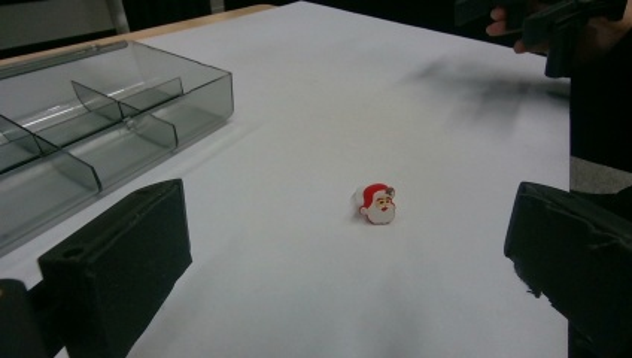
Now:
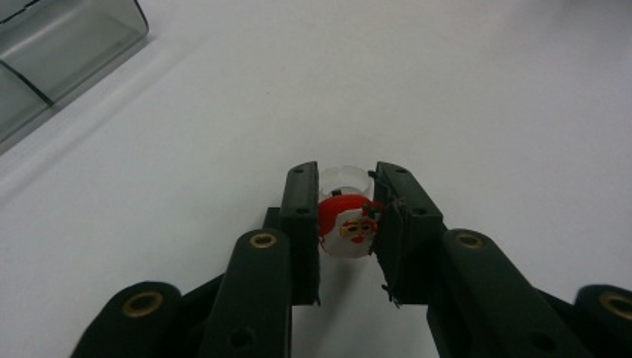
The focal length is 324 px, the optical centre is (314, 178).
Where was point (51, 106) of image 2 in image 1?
[171, 151]
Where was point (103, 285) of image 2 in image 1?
[226, 239]
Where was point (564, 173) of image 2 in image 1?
[488, 186]
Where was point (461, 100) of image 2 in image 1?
[423, 154]
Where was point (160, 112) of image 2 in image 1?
[243, 156]
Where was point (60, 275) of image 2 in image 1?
[195, 235]
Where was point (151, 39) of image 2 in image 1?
[229, 122]
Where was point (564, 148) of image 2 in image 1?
[485, 175]
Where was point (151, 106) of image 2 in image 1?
[236, 153]
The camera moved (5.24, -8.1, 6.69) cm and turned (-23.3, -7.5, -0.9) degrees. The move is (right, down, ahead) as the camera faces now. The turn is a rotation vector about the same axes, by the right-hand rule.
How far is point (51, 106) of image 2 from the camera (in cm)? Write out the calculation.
Same point in image 1: (171, 151)
Lens distortion: small
Corrected for the turn = (171, 151) rotated by (23.3, 7.5, 0.9) degrees = (207, 8)
Disparity in x = 207 - 51 = 156 px
Pixels from centre = 207 - 314 = -107 px
Depth = (focal length * move right - pixels from centre * move ahead) / disparity = (324 * 5.24 - (-107) * 6.69) / 156 = (1697.76 - (-715.83)) / 156 = 2413.59 / 156 = 15.5 cm
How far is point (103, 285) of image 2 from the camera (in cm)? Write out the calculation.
Same point in image 1: (226, 239)
Lens distortion: small
Corrected for the turn = (226, 239) rotated by (23.3, 7.5, 0.9) degrees = (270, 104)
Disparity in y = 104 - 285 = -181 px
Pixels from centre = 104 - 178 = -74 px
Depth = (focal length * move down - pixels from centre * move ahead) / disparity = (324 * (-8.1) - (-74) * 6.69) / (-181) = (-2624.4 - (-495.06)) / (-181) = -2129.34 / (-181) = 11.8 cm
